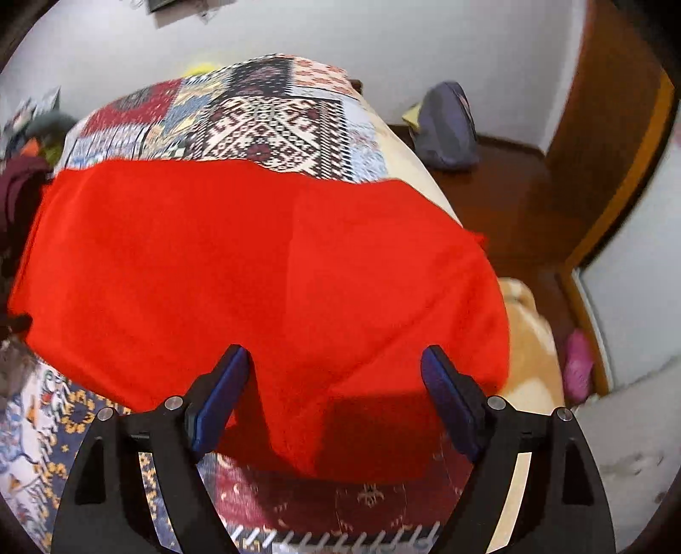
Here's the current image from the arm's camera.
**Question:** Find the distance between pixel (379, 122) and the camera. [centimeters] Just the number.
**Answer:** 37.1

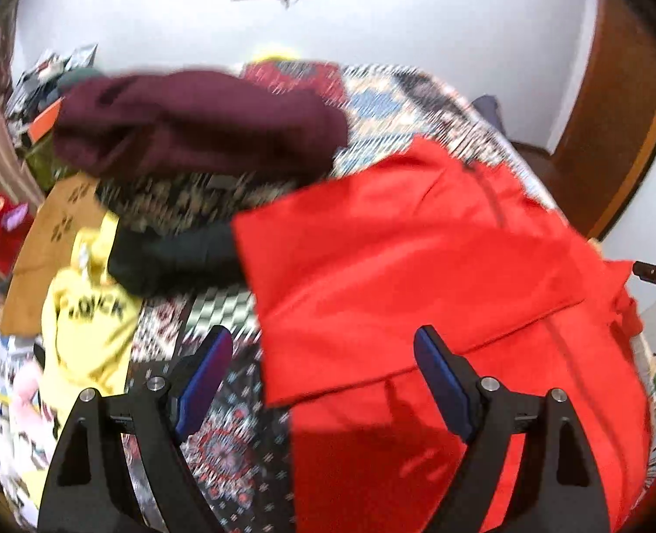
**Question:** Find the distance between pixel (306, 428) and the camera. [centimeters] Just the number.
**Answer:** 17.1

